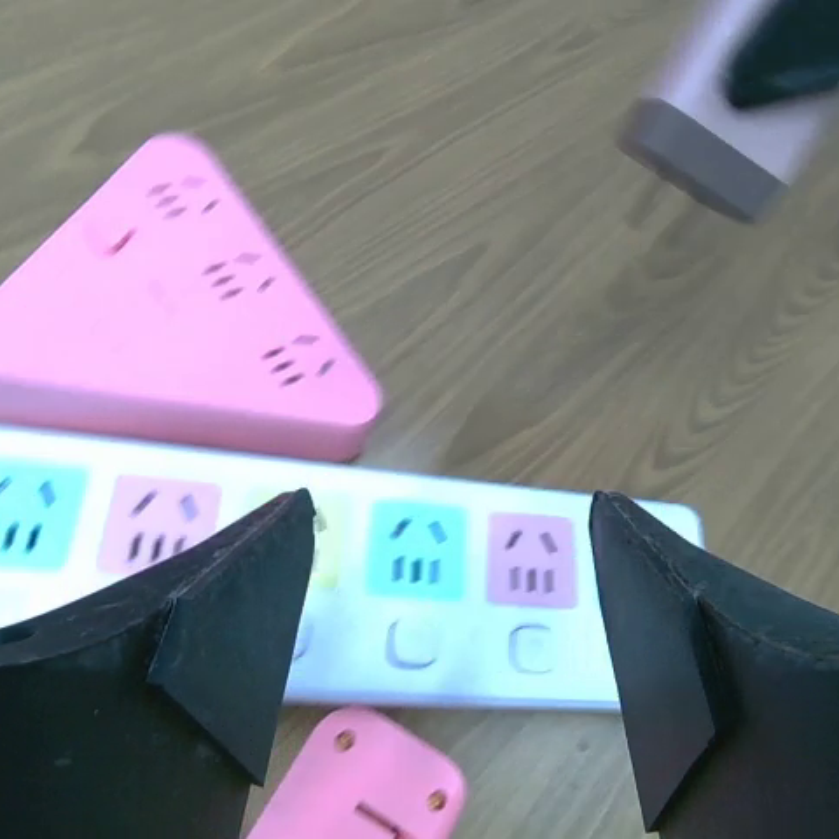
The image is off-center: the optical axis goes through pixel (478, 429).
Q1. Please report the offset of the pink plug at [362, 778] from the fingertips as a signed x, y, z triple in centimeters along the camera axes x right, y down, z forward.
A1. (-3.1, 9.5, 6.6)

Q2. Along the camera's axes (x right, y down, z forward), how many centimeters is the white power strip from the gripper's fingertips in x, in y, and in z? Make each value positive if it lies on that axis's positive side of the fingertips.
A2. (-0.3, 4.0, 8.4)

